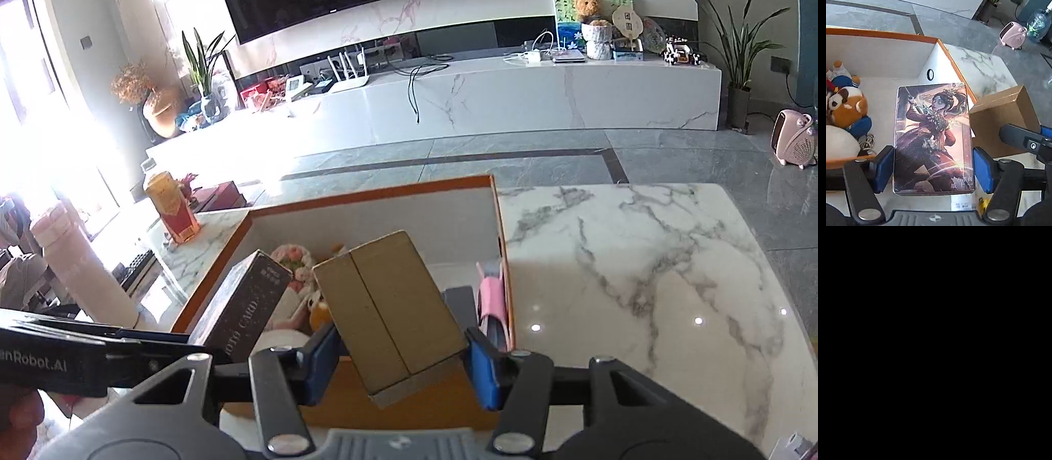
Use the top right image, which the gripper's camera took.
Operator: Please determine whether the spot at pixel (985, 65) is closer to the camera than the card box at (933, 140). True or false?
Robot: false
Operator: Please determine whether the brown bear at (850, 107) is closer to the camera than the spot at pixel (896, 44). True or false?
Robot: true
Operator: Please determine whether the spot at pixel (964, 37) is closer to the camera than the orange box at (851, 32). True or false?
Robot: false
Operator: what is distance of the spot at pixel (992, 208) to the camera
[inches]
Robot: Its depth is about 2.5 in.
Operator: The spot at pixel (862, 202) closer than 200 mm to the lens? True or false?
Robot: true
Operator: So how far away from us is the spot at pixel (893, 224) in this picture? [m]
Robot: I'd say 0.058 m.
